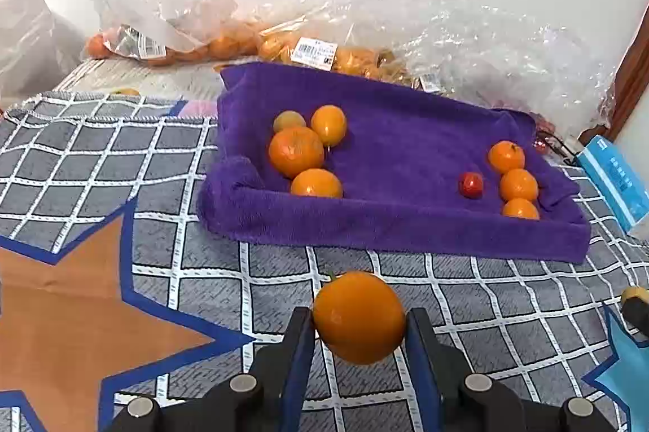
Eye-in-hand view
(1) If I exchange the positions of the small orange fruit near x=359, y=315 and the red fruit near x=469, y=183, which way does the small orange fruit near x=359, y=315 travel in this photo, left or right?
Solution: right
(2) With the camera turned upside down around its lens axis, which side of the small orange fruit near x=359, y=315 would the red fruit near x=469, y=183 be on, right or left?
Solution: left
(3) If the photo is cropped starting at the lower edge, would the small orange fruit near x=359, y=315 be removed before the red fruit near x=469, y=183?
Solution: yes
